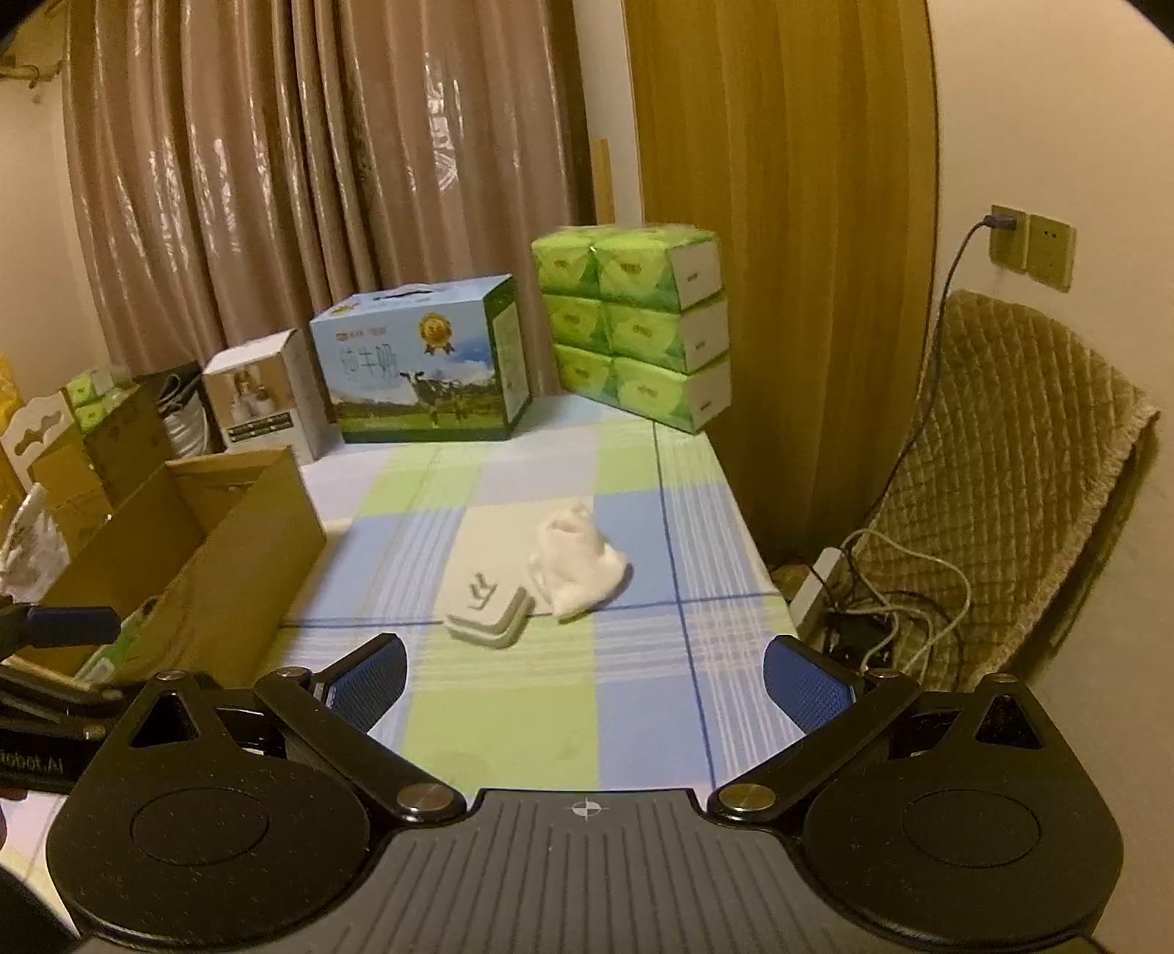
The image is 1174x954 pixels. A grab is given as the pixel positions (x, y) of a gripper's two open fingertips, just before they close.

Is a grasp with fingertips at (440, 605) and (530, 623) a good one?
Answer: Yes

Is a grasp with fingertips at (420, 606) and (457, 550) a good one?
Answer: No

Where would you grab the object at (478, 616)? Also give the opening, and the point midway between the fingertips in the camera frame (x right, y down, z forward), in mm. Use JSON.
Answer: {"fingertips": [[440, 608], [528, 619]], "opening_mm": 83, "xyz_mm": [-88, 91, 463]}

